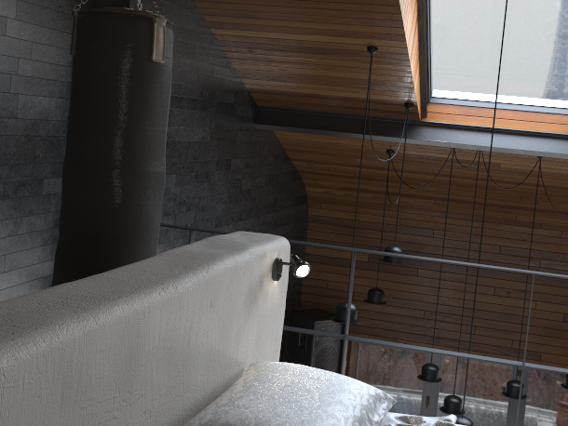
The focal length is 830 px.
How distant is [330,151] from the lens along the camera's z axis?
7.70 m

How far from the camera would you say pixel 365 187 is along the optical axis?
856 centimetres

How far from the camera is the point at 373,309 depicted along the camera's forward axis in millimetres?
9066

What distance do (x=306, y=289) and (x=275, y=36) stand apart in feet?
13.7

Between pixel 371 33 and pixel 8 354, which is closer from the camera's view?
pixel 8 354

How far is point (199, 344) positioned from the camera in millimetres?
2369

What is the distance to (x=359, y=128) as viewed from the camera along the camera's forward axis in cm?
673

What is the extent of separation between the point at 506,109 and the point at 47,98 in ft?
12.2

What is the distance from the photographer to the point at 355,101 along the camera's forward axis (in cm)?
647

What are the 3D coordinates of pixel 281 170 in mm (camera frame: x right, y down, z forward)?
(-21, -407, 7900)

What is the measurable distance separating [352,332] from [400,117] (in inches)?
130

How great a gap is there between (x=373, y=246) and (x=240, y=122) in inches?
117

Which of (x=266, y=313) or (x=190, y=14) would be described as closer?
(x=266, y=313)

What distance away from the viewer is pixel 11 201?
160 inches

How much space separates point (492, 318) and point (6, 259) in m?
5.90

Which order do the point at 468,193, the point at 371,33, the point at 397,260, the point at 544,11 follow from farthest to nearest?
the point at 468,193 > the point at 397,260 > the point at 544,11 > the point at 371,33

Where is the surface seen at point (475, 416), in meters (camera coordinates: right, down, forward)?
(2.16, 2.29, 9.33)

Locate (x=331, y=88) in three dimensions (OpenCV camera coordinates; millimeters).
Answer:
(370, -958, 6315)

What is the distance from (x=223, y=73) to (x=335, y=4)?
50.9 inches

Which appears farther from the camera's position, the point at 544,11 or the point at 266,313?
the point at 544,11

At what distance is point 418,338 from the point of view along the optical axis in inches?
352

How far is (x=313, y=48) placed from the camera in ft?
18.7

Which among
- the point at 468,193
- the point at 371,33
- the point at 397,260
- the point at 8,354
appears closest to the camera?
the point at 8,354
